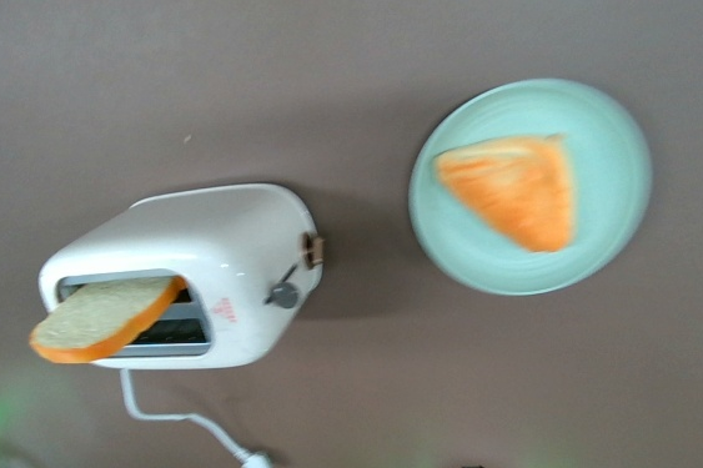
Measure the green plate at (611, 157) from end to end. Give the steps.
Real span ≈ 21.4 cm
Endpoints: (411, 186), (649, 186)
Span in the image = 649 - 411 = 238 px
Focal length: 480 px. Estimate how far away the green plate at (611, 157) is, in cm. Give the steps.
Distance = focal length × real span / span in the image = 480 × 21.4 / 238 = 43.2 cm
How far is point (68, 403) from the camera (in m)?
0.781
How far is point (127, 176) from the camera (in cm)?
54.5
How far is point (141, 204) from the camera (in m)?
0.518
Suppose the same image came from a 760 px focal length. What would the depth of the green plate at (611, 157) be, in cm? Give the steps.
Distance = focal length × real span / span in the image = 760 × 21.4 / 238 = 68.3 cm
